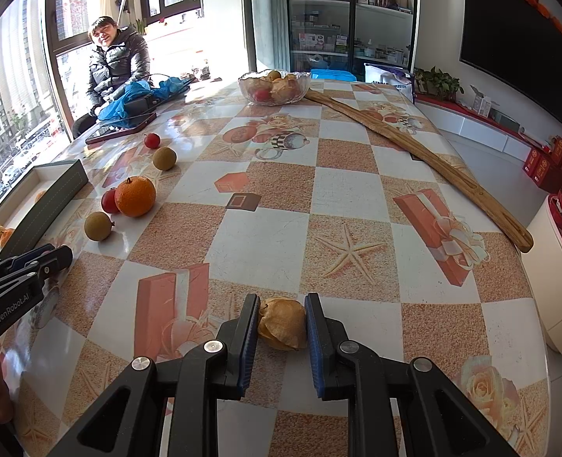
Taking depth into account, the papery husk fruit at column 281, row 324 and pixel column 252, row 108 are 354 millimeters apart.
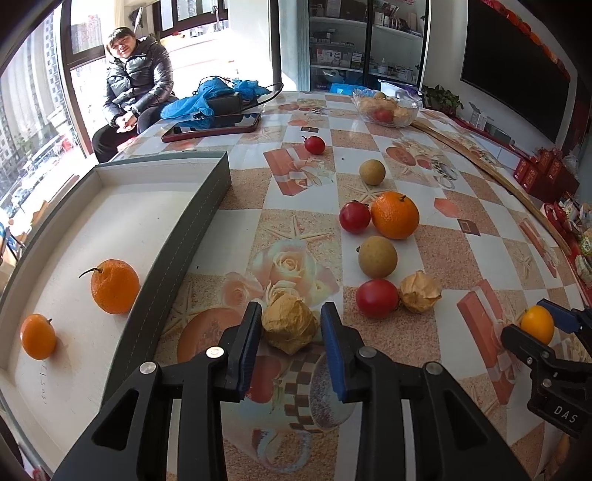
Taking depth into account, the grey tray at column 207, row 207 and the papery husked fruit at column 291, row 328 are 114 millimeters apart.
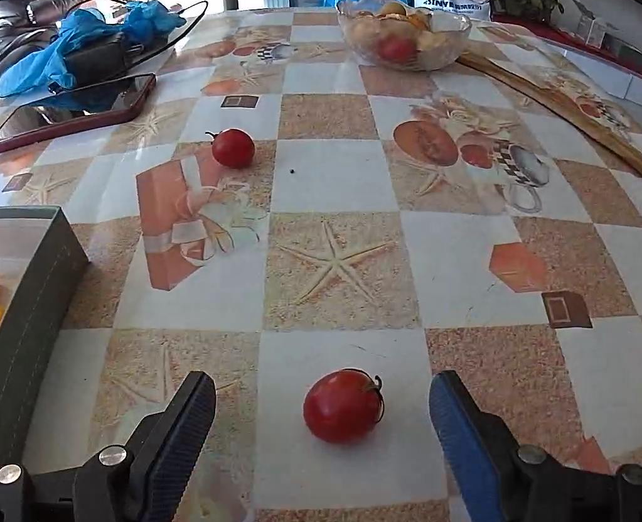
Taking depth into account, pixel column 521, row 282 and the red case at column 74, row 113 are 336 millimeters apart.
